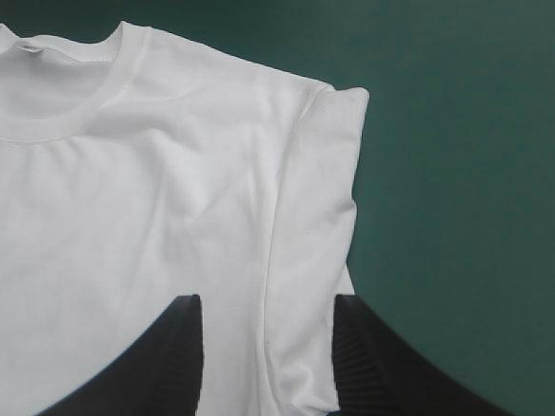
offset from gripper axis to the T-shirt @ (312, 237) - Right: 3.3cm; down: 5.3cm
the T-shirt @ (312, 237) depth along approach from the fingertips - 17.2cm
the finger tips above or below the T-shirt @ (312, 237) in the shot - Below
